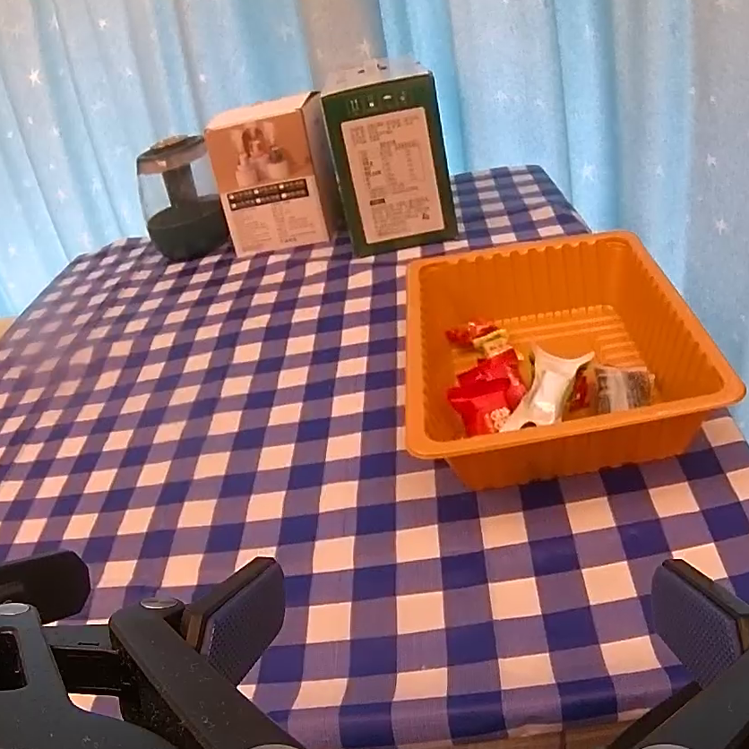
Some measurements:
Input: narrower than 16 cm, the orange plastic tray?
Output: no
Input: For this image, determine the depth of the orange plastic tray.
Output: 62.2 cm
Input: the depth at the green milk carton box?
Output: 68.8 cm
